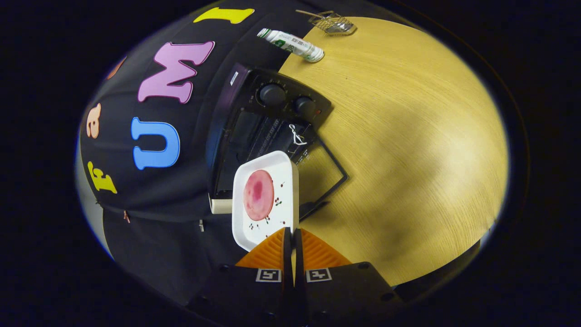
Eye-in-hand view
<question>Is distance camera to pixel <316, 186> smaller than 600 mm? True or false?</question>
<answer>True.</answer>
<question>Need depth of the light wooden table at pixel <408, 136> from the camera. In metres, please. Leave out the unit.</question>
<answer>0.170</answer>
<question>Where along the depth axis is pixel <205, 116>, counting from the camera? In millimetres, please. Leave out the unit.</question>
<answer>588</answer>
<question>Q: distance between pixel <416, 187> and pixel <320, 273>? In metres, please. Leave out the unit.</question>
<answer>0.193</answer>
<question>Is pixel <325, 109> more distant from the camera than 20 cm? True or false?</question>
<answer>True.</answer>
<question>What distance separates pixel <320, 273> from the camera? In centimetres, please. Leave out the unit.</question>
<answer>6.2</answer>
